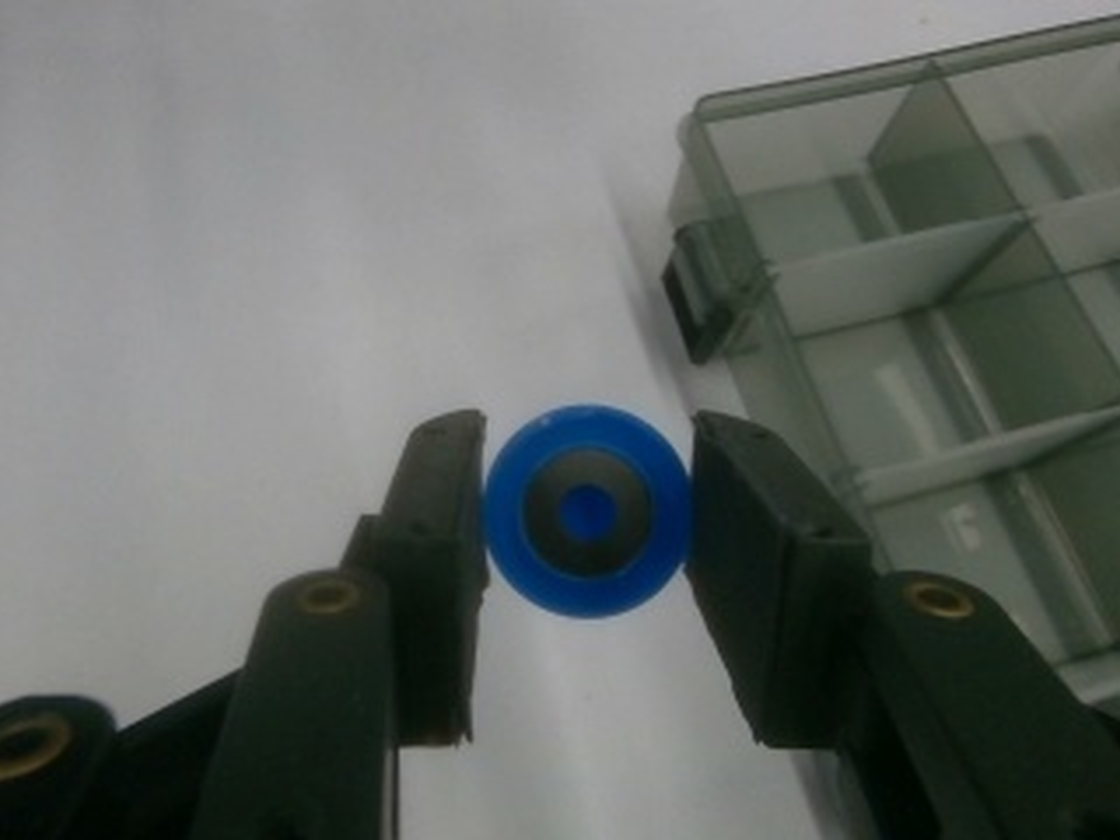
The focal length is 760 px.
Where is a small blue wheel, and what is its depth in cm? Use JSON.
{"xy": [586, 516], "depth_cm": 8.7}
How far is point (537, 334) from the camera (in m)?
0.203
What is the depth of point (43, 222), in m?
0.212
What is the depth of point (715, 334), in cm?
18.3
